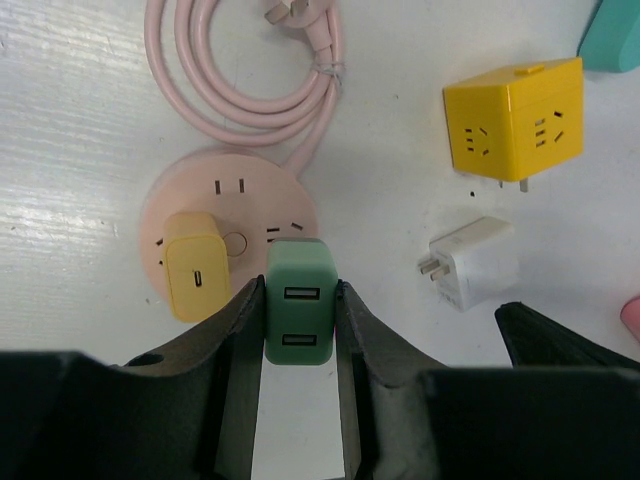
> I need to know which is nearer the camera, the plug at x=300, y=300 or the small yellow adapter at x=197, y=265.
Between the plug at x=300, y=300 and the small yellow adapter at x=197, y=265, the one that comes first in depth is the plug.
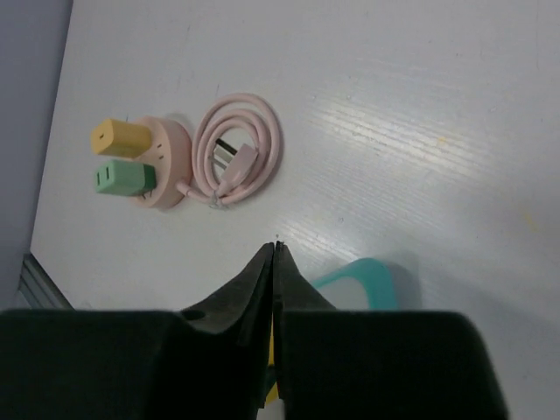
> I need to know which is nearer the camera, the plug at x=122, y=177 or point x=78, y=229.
Between the plug at x=122, y=177 and point x=78, y=229, the one that comes first in depth is the plug at x=122, y=177.
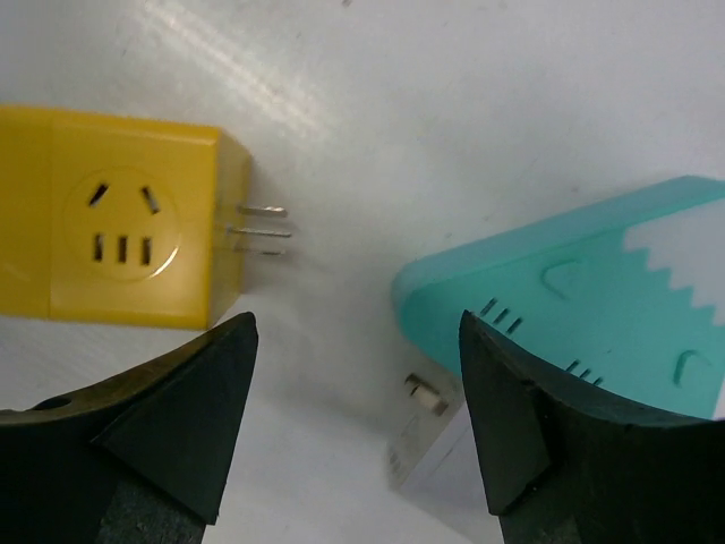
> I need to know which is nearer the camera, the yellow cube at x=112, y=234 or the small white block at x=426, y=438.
Between the yellow cube at x=112, y=234 and the small white block at x=426, y=438, the one that comes first in depth is the yellow cube.
